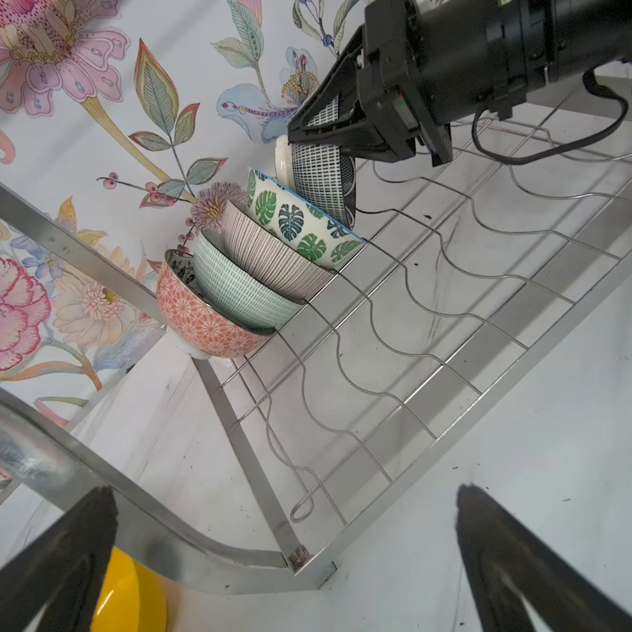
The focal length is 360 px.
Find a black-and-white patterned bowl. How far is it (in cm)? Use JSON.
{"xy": [324, 170], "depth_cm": 27.0}
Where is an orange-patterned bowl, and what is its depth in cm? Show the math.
Position in the image: (207, 323)
Edge pixels: (160, 273), (247, 352)
Size in the image = sqrt((247 - 160)**2 + (352 - 273)**2) = 118 px
Real size ~ 9.2 cm
Depth = focal length * real size / size in the image = 360 * 9.2 / 118 = 28.1 cm
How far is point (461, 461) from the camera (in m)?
0.245
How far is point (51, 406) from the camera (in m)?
0.509
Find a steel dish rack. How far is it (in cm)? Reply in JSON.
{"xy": [497, 306], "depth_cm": 28.2}
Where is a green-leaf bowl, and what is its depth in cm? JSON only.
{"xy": [294, 219], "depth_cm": 27.4}
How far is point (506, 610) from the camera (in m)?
0.079
